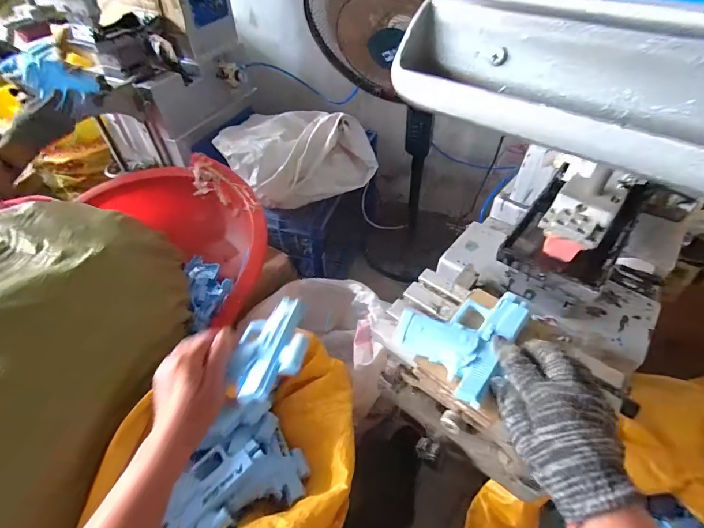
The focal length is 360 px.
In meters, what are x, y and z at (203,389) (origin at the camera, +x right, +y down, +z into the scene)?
(-0.139, 0.118, 0.342)

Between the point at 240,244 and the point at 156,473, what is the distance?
83.0cm

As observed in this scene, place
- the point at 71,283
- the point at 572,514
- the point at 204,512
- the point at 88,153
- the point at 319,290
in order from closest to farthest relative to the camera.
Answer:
the point at 572,514
the point at 204,512
the point at 71,283
the point at 319,290
the point at 88,153

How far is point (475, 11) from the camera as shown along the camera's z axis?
0.597 ft

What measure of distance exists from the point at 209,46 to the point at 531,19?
1.381 m

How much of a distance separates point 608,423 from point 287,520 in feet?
1.135

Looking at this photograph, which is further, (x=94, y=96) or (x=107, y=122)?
(x=107, y=122)

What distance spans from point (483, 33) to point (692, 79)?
0.297 ft

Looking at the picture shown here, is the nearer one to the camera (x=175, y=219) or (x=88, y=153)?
(x=175, y=219)

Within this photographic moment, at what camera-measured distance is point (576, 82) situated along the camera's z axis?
170mm

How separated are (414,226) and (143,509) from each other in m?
1.367

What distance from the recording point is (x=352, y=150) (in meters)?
1.165

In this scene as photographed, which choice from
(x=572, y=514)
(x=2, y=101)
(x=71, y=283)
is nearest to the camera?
(x=572, y=514)

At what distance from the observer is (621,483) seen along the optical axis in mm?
250

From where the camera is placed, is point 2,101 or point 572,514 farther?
point 2,101

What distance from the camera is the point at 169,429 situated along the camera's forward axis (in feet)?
1.087

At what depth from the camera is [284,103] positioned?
5.025 ft

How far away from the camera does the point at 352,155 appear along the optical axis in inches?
47.04

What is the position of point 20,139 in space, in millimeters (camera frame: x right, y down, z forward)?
(-745, -281, 817)

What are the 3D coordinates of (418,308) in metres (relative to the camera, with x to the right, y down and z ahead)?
(0.081, 0.054, 0.443)

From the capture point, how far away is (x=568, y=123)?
6.20 inches

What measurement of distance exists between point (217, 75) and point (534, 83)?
1406 millimetres

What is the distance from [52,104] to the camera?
0.871 metres
